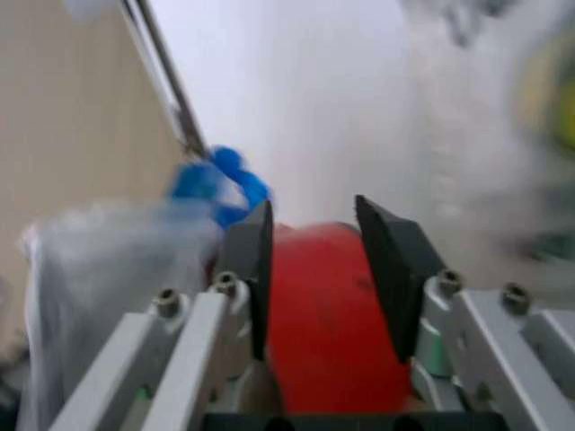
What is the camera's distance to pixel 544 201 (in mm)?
201

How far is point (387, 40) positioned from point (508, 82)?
0.494ft

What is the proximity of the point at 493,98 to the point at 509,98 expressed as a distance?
0.012 m

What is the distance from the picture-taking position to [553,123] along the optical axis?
0.196m

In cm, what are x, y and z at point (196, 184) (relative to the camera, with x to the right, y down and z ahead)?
(-7.2, -2.1, 23.6)

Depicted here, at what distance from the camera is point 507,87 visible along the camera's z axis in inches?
8.53

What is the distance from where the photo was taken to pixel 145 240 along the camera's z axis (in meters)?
0.172

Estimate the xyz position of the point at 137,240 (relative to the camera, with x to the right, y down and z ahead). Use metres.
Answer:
(-0.087, 0.009, 0.170)

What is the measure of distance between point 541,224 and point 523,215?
11mm

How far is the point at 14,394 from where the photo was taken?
215mm

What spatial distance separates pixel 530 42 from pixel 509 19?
0.066ft

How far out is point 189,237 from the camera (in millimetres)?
182

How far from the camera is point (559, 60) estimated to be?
19.1 cm

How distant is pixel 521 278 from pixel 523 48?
12.6cm

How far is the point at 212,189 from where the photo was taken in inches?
9.13

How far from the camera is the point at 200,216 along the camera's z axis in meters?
0.194

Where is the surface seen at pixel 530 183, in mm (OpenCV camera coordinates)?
(177, -20, 208)
